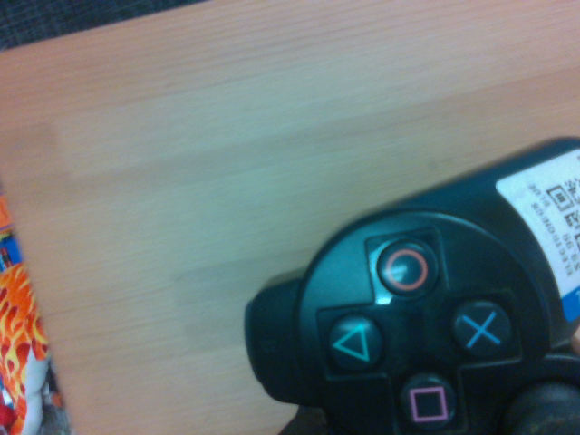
The estimated depth of the surface at column 202, row 16 from the camera is 247 mm.
By my estimate, the surface at column 348, row 21 is 242 mm from the camera.
From the lens, the surface at column 223, row 22 is about 246 mm away.
The surface at column 341, row 15 lies at roughly 242 mm from the camera.
The z-distance from the camera to the surface at column 92, row 39 is 250 mm.
The vector from the surface at column 223, row 22 to the surface at column 326, row 19 has a length of 46 mm.
From where the picture was taken, the surface at column 326, row 19 is about 243 mm away.
In this image, the depth of the surface at column 333, row 24 is roughly 242 mm.
